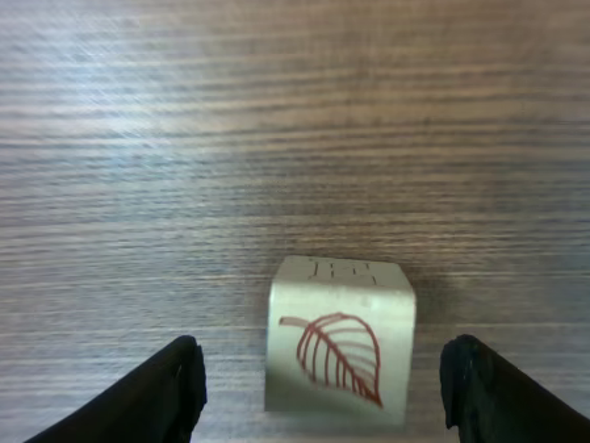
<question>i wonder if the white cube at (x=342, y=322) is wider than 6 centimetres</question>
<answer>nope</answer>
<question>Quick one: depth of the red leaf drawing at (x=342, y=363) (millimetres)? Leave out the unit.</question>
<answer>89</answer>
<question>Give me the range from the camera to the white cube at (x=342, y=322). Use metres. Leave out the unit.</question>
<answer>0.088</answer>
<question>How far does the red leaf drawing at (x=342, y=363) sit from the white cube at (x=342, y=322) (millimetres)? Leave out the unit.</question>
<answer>9</answer>
